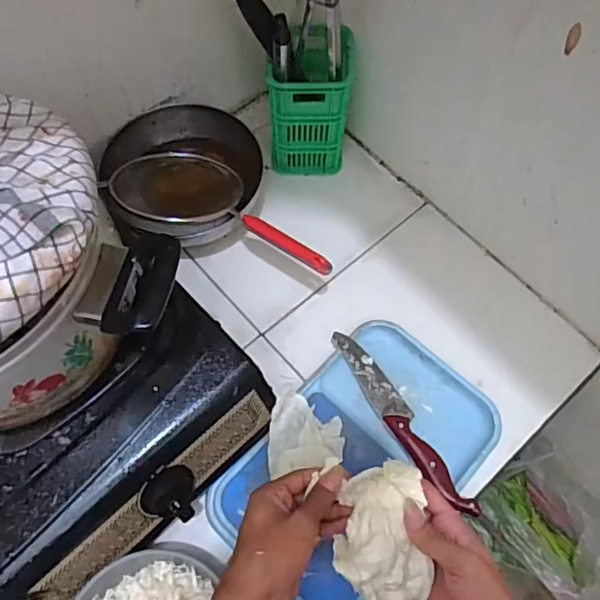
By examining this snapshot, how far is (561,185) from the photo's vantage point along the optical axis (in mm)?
564

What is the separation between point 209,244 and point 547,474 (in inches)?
28.12

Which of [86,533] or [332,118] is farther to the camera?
[332,118]

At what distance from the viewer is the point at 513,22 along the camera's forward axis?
1.624 feet

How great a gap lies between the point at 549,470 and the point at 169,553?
708 millimetres

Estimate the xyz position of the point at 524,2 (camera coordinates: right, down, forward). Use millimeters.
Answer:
(195, -257, 477)

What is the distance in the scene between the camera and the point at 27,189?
1.127ft

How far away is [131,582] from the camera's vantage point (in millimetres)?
525

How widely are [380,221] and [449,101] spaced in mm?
209

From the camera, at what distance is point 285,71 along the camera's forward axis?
0.616 m

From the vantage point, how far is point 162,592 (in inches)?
20.15

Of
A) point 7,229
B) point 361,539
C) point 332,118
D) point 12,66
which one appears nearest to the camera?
point 7,229

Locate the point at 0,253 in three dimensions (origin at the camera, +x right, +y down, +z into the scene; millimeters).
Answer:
(-171, -27, 314)

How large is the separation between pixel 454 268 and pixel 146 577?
0.502 metres

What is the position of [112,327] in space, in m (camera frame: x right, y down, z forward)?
(-0.134, 0.020, 0.395)

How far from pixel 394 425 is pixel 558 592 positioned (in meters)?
0.470

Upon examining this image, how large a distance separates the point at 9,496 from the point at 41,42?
442 millimetres

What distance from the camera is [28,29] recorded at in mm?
547

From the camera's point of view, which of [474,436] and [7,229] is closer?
[7,229]

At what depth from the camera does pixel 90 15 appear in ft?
1.919

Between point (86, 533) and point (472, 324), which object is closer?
point (86, 533)

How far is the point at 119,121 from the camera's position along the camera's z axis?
0.683 metres

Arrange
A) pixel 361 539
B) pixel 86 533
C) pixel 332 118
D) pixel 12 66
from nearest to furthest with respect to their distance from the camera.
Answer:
1. pixel 361 539
2. pixel 86 533
3. pixel 12 66
4. pixel 332 118
